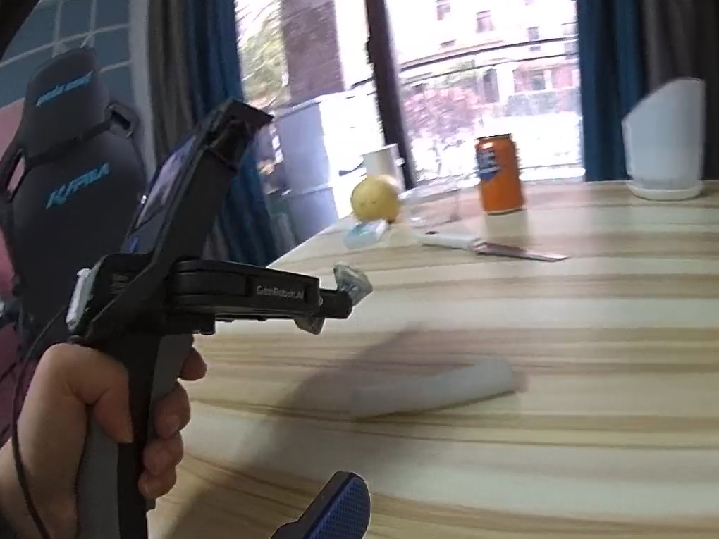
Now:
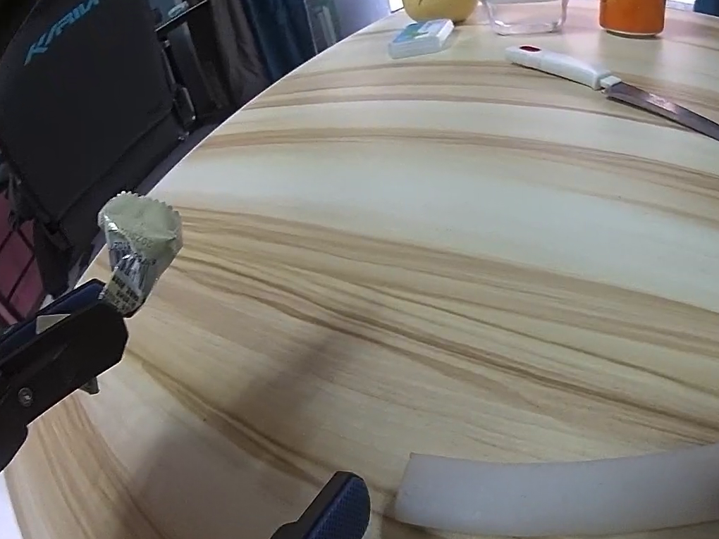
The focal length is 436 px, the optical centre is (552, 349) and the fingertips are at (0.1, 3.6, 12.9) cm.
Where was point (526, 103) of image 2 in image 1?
[431, 265]
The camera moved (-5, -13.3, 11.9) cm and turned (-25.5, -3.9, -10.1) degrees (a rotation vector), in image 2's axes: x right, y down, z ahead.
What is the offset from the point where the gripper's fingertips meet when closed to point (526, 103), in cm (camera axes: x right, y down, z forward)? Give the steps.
In image 1: (431, 265)
Lens distortion: too large to triangulate
Depth by eye ≈ 24.5 cm
Right of the camera ≈ -1.7 cm
Down from the camera ≈ -15.6 cm
From the fingertips = (right, down, depth) − fingertips = (-1.7, -15.6, 24.5) − (0.1, 3.6, 12.9) = (-1.8, -19.2, 11.6) cm
Between the fingers? no
